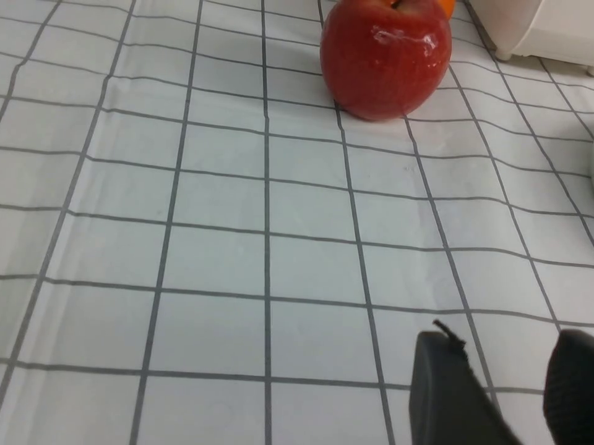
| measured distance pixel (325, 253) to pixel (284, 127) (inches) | 3.8 |
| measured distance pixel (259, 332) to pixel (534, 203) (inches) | 7.6 |
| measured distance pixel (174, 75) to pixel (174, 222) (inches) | 4.8 |
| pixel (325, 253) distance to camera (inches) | 10.2 |
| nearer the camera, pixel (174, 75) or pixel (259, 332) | pixel (259, 332) |
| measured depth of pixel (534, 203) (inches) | 12.8 |
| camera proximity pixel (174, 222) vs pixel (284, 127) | pixel (174, 222) |
